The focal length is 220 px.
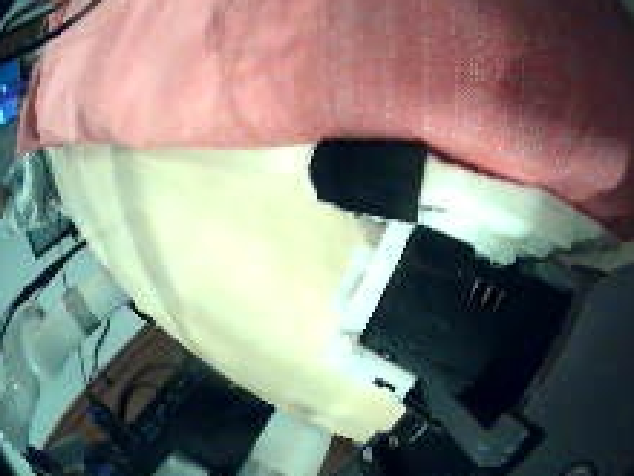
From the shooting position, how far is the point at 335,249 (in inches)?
2.95

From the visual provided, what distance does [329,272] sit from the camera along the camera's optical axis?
0.267 ft

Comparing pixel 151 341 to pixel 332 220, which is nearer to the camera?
pixel 332 220

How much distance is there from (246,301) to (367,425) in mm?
174

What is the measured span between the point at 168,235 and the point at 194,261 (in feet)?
0.081

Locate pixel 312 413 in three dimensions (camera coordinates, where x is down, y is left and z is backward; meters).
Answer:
(0.193, 0.008, -0.199)

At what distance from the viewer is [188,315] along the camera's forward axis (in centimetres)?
18.1

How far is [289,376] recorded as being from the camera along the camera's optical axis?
0.507ft

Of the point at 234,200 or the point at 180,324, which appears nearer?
the point at 234,200

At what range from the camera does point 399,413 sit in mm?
127

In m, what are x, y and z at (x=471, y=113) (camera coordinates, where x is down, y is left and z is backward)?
(-0.027, -0.033, -0.036)

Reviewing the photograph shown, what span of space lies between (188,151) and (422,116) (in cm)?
8.7

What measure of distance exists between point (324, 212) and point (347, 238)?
0.011m

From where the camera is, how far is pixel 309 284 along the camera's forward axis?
0.089 m

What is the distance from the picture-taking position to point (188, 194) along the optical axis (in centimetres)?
9.4

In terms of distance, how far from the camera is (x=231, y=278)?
4.42 inches

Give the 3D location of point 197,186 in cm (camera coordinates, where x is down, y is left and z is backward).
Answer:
(-2.3, 5.3, -8.8)

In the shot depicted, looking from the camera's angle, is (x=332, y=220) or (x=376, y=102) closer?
(x=376, y=102)

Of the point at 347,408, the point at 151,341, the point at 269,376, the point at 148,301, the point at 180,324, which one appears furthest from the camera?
the point at 151,341

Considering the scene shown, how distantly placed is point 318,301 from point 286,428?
0.267m

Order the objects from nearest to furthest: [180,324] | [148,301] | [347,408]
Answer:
[347,408] < [180,324] < [148,301]

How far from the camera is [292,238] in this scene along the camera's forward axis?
0.263ft

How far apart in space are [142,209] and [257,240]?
0.101m
